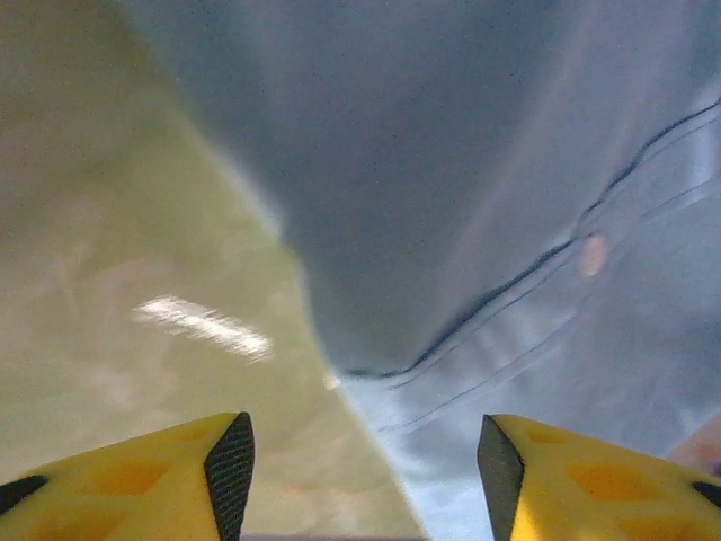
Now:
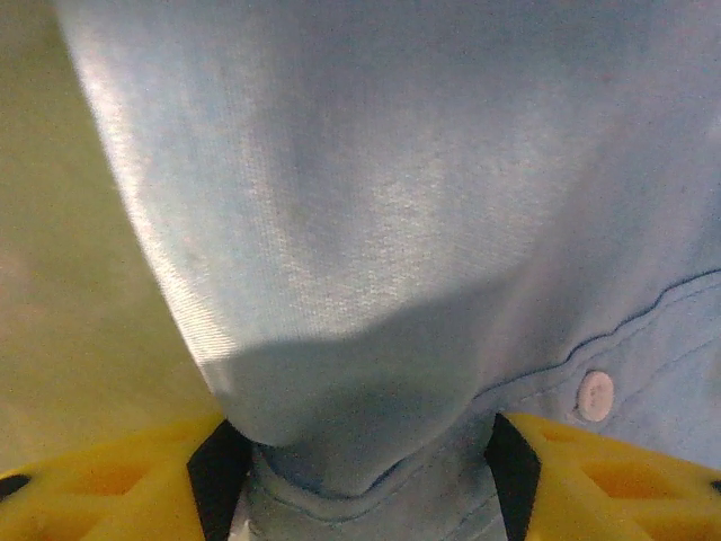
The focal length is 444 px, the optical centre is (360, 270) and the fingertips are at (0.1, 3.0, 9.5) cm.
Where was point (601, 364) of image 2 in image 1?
[595, 228]
